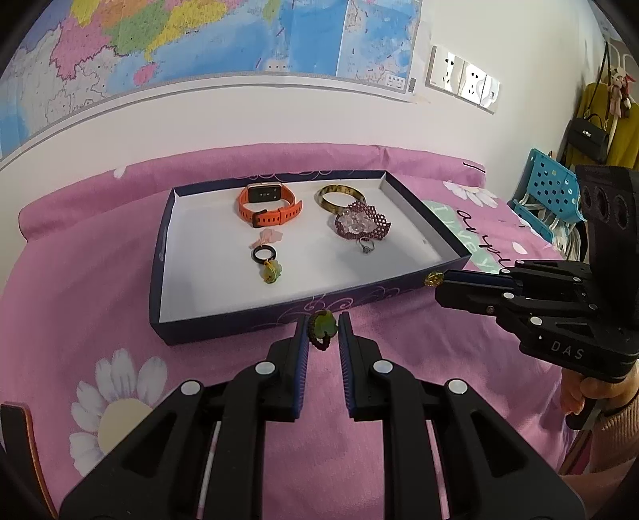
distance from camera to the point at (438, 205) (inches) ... 13.3
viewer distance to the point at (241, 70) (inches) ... 9.7
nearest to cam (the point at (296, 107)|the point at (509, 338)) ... point at (509, 338)
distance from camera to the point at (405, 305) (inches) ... 8.2
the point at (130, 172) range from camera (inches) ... 10.1
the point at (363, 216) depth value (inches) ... 10.4
